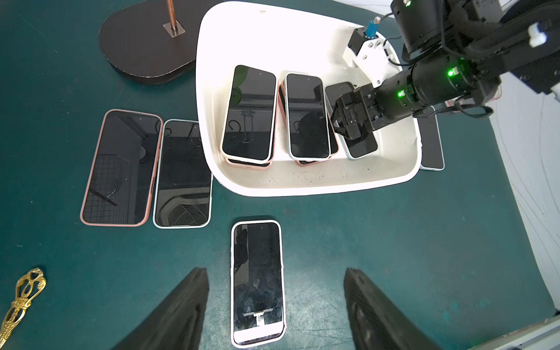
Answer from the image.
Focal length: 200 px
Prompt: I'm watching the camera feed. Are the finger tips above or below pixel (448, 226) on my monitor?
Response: Below

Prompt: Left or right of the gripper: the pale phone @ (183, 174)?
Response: left

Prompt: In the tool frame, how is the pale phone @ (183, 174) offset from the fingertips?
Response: Left: 13.7 centimetres, down: 4.9 centimetres, forward: 19.3 centimetres

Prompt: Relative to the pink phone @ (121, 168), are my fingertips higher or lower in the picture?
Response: Lower

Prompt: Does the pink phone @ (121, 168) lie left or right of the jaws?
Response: left

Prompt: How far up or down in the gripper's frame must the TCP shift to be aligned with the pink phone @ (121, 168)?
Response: Down: 3.3 centimetres

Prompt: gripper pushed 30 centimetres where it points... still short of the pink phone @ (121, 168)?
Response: No

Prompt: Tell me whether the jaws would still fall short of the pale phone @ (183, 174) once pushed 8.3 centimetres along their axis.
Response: Yes

